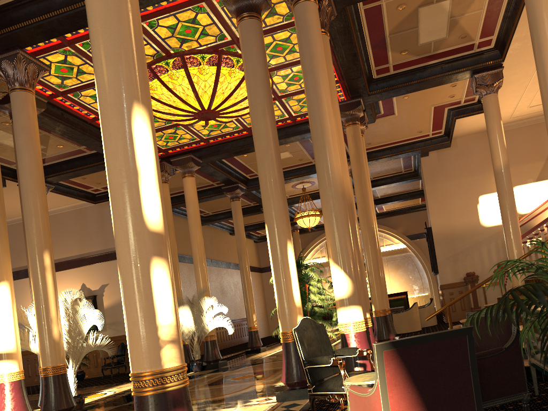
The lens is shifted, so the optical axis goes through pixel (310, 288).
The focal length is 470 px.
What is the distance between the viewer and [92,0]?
10.2 ft

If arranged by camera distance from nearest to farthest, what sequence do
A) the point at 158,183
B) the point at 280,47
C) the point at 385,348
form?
the point at 385,348 < the point at 158,183 < the point at 280,47

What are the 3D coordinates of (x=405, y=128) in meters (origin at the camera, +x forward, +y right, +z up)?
(14.21, 2.83, 4.88)

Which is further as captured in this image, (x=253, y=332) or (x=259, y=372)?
(x=253, y=332)

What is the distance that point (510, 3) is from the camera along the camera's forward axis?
8.52m

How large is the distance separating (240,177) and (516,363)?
13988 mm

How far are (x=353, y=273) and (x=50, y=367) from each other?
489 centimetres

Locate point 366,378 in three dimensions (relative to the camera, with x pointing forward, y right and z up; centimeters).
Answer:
(367, 45, -71)

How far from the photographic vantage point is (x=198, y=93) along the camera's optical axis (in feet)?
30.0

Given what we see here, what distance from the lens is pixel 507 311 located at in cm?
245

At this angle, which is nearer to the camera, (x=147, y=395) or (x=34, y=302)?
(x=147, y=395)

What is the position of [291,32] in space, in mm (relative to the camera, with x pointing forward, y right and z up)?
(8418, -404, 4632)

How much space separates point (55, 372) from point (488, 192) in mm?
14015

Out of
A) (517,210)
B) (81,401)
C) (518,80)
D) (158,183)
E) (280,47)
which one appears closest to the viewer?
(158,183)

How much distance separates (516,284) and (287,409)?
703 centimetres

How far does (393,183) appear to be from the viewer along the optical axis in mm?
19580

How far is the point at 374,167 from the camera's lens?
1779cm

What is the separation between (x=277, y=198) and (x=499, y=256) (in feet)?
38.2

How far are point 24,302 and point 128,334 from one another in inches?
675

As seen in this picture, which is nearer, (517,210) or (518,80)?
(518,80)

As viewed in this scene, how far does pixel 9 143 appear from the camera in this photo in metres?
11.1

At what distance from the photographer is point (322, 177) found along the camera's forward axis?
6.25 m

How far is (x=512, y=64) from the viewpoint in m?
11.3
